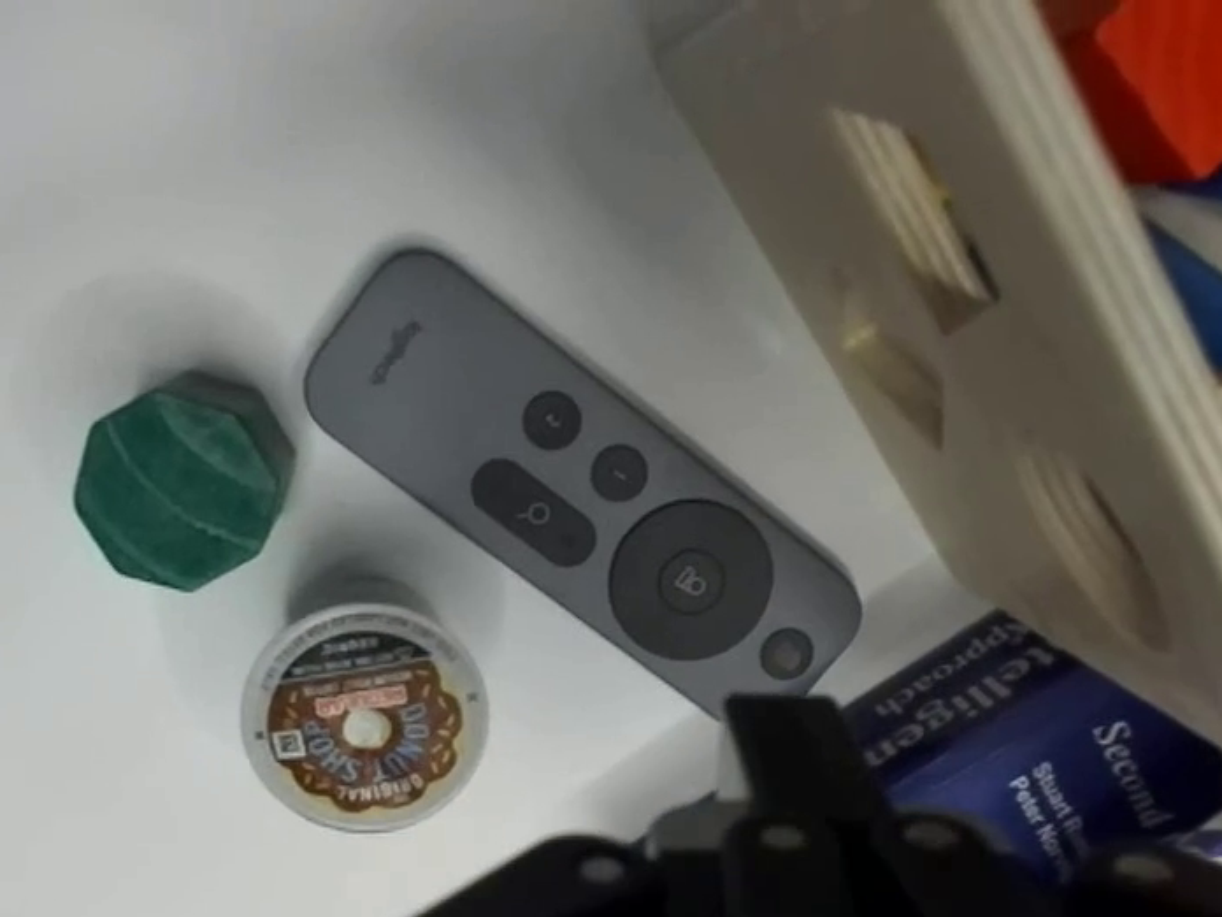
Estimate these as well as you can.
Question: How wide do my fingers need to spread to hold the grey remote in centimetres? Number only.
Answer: 4.6

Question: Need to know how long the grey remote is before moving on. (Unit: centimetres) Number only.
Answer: 13.9

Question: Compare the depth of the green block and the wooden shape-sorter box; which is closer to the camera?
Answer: wooden shape-sorter box

